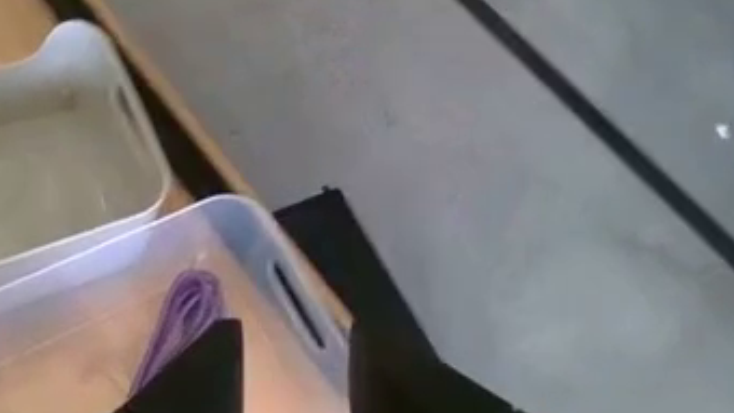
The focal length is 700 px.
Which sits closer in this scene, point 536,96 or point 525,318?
point 525,318

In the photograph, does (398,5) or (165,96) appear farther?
(398,5)

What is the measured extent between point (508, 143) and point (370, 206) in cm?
40.0

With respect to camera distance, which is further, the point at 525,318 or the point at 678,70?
the point at 678,70

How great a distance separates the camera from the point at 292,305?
41.2 centimetres

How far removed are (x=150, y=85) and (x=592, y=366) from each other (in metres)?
1.256

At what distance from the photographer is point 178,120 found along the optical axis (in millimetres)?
462

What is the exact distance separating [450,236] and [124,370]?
1.192 m

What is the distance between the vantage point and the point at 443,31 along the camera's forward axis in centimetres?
182.9

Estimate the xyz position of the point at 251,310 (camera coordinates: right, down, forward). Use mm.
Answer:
(-72, 64, 430)

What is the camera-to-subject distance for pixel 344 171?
5.026 ft

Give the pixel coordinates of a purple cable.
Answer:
(178, 325)

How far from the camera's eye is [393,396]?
8.6cm

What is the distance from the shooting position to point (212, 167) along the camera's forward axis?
0.457m

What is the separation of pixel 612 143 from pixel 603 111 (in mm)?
95

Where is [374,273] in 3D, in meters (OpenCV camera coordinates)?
(0.006, 0.081, 0.864)

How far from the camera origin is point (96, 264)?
1.250 ft

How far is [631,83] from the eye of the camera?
76.29 inches
